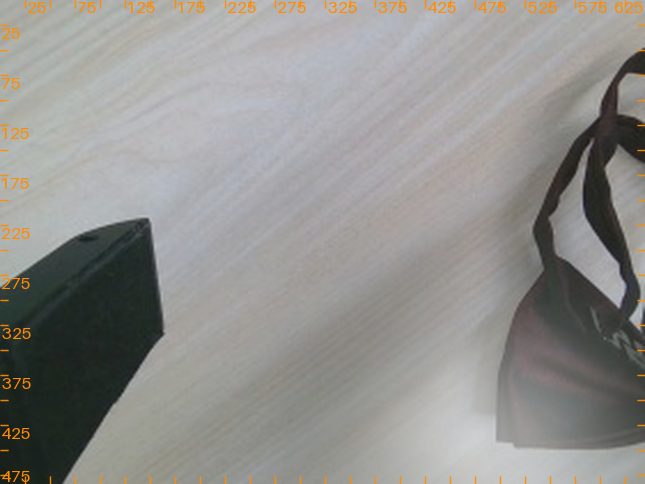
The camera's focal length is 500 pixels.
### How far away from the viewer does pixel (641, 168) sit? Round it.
About 6 inches

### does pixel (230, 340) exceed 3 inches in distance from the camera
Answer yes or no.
Yes

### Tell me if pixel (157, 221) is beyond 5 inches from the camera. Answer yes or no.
Yes

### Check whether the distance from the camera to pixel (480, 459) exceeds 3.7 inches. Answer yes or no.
Yes

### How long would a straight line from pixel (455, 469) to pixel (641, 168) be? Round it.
About 5 inches

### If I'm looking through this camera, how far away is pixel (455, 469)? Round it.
About 6 inches

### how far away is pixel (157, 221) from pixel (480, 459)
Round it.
About 5 inches

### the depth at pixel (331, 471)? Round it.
About 6 inches

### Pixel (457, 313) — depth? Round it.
About 6 inches

